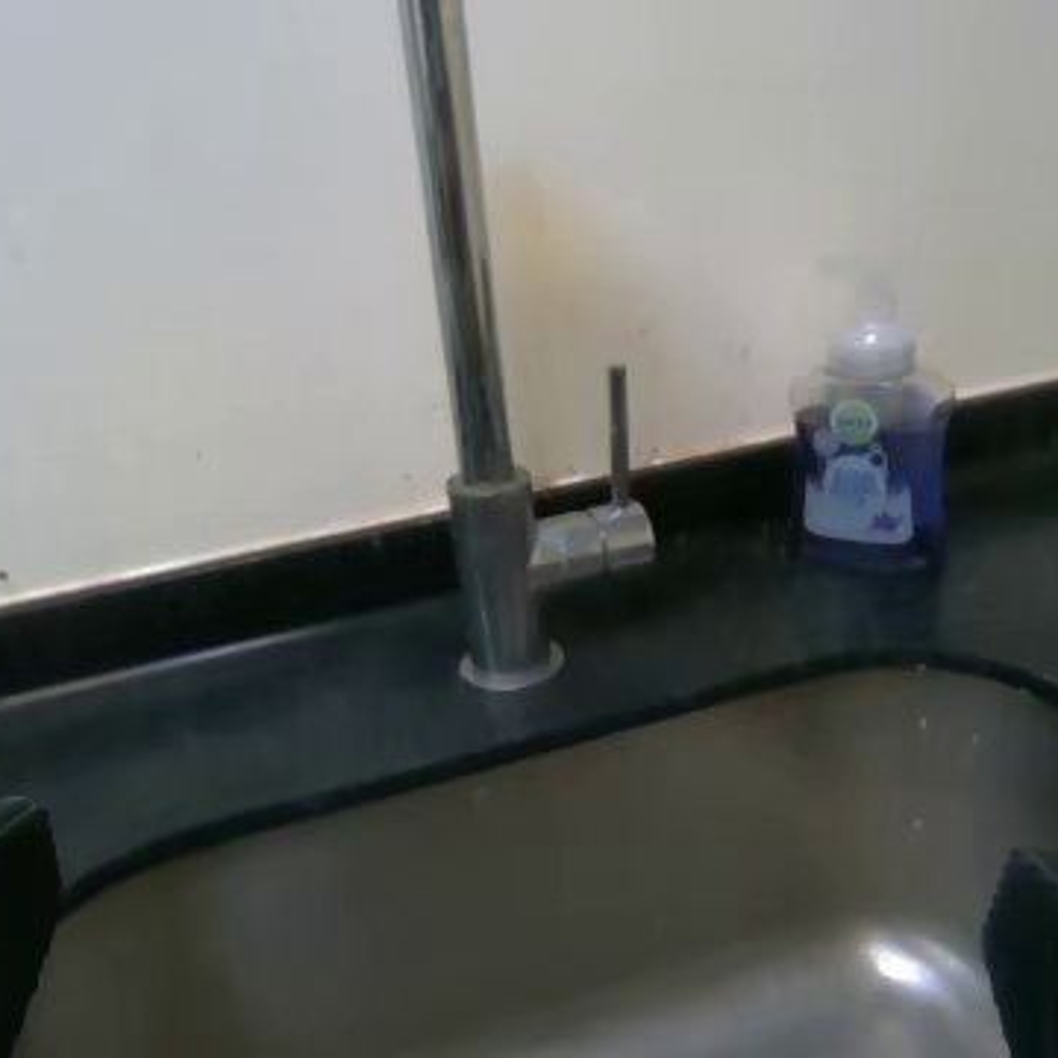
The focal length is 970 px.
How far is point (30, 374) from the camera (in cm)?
43.7
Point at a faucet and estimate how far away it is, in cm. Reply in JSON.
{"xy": [521, 556], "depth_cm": 41.1}
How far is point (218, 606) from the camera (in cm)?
48.3
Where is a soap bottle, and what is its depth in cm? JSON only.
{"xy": [874, 401], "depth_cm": 47.7}
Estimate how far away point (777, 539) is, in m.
0.54
